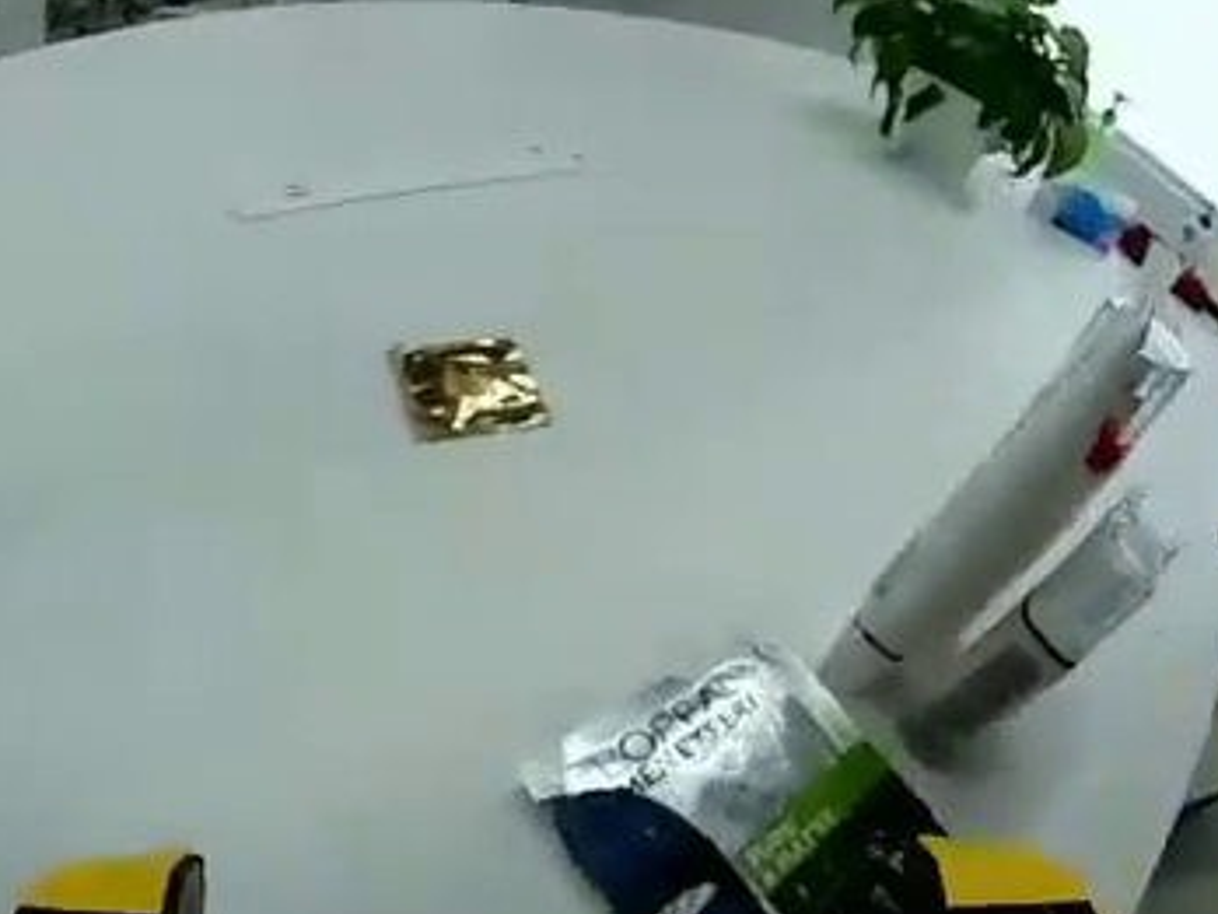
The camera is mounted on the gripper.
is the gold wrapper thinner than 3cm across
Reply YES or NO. NO.
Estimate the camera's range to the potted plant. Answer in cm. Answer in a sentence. The potted plant sits 66.3cm from the camera.
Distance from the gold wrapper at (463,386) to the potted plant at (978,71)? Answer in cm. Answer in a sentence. The direct distance between the potted plant at (978,71) and the gold wrapper at (463,386) works out to 79.9cm.
